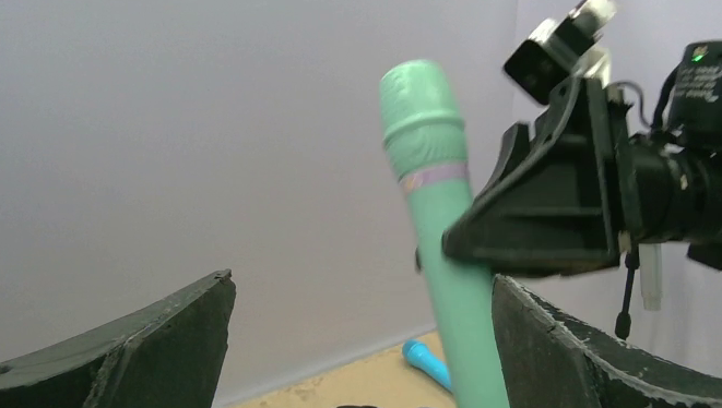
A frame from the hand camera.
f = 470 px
is the camera less than 2.1 m away from the surface at <500, 132>
(Y/N) -> Y
Is it the surface at <34, 172> or the surface at <547, 334> that's farther from the camera? -> the surface at <34, 172>
how far apart the surface at <547, 334> and the surface at <68, 42> -> 0.739 m
